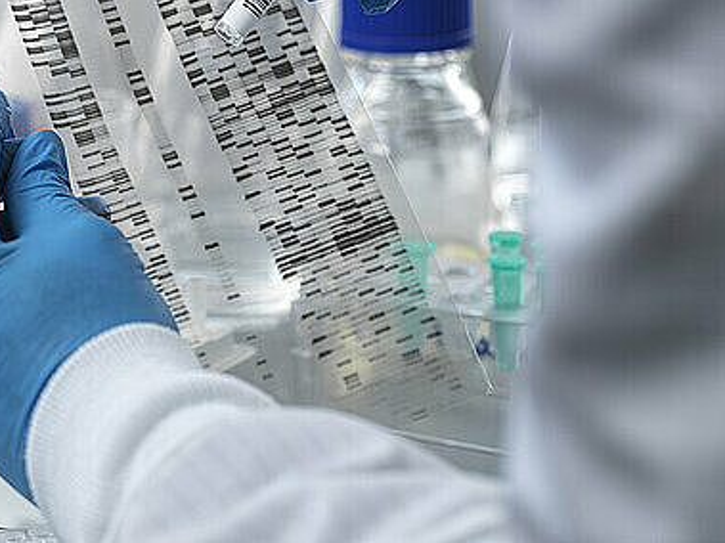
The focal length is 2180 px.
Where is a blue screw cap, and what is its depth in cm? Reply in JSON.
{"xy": [412, 18], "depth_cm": 91.3}
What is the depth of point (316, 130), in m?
0.761
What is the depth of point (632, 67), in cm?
44.7
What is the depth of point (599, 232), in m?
0.452
